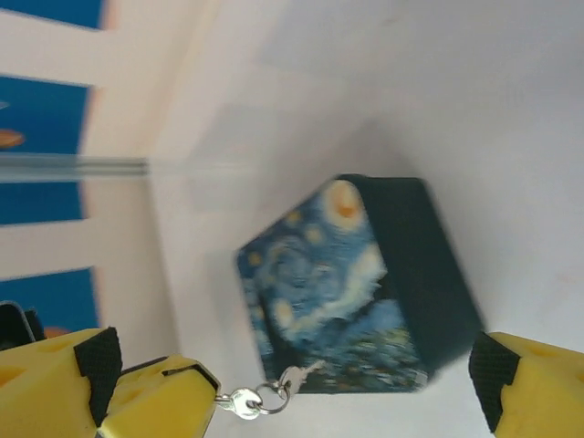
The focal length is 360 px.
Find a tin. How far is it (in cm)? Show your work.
Position in the image: (338, 275)
Endpoints: (312, 194), (391, 392)
Apparent span = √((391 - 312)² + (392 - 194)²) = 213 px
True span ≈ 12.8 cm
Depth = focal length × true span / apparent span = 360 × 12.8 / 213 = 21.6 cm
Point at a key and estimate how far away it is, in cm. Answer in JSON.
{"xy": [239, 401], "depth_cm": 14.4}
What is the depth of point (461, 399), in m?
0.245
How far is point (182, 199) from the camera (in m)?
0.658
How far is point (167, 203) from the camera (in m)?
0.736
